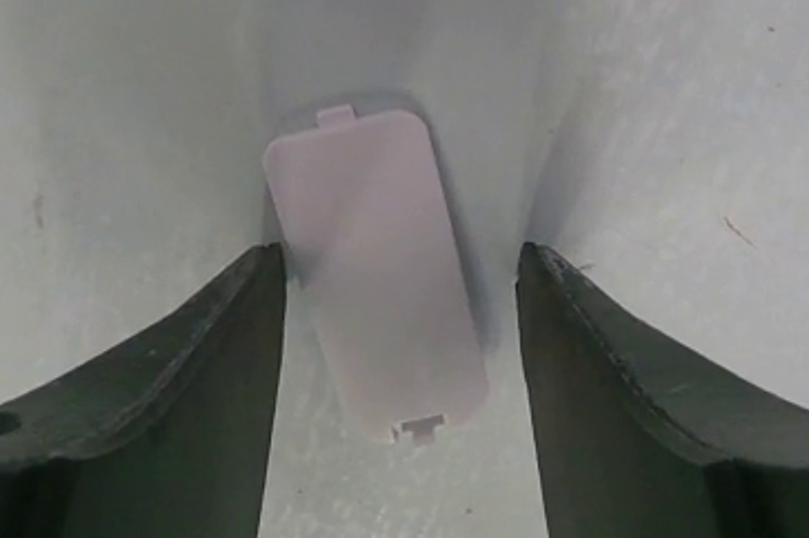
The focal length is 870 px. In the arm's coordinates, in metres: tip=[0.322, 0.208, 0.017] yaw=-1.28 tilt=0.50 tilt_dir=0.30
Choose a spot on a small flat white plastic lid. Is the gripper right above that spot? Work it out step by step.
Small flat white plastic lid: at (365, 216)
Going straight down, the gripper lands at: (398, 255)
Gap right in the picture ≈ -0.006 m
Gap up in the picture ≈ 0.007 m
Picture right, in the arm's axes = (cos(yaw), sin(yaw)) = (cos(-1.28), sin(-1.28)) = (0.287, -0.958)
Picture up, in the arm's axes = (-sin(yaw), cos(yaw)) = (0.958, 0.287)
Move = gap right × picture right + gap up × picture up = -0.006 × (0.287, -0.958) + 0.007 × (0.958, 0.287) = (0.005, 0.008) m
Goal = tip + move = (0.322, 0.208) + (0.005, 0.008) = (0.327, 0.216) m
Distance to move = √(0.005² + 0.008²) = 0.009 m
Lined up (within 0.02 m)? 0.009 < 0.02, so yes
